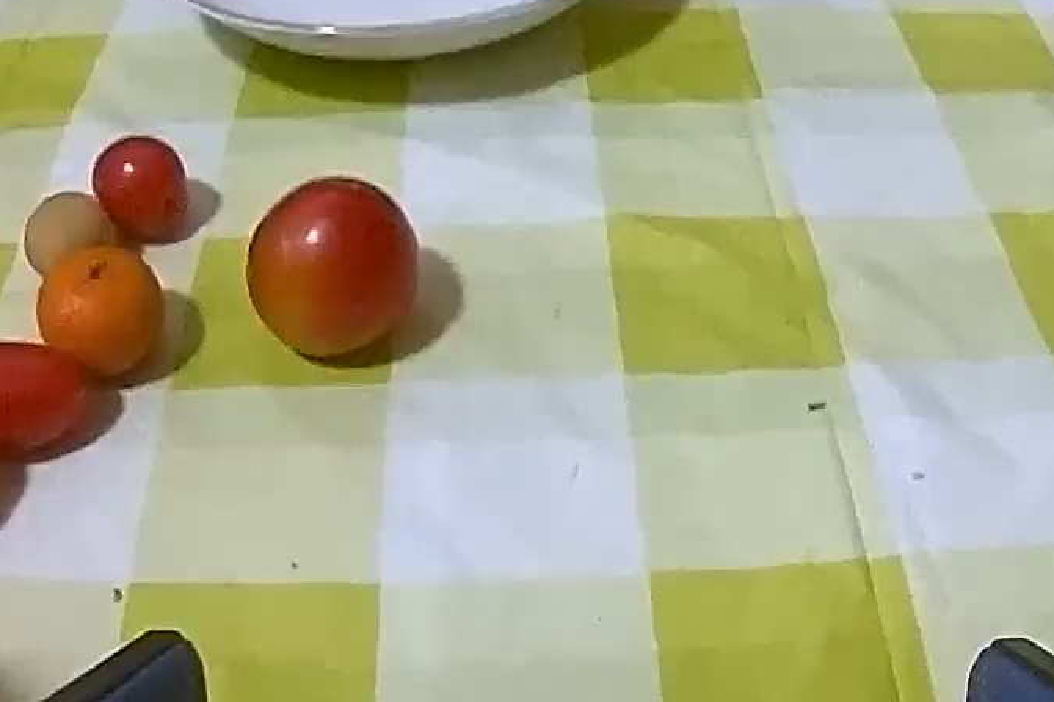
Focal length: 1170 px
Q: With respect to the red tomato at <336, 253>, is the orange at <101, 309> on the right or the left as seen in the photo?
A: left
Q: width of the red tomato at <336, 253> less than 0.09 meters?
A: yes
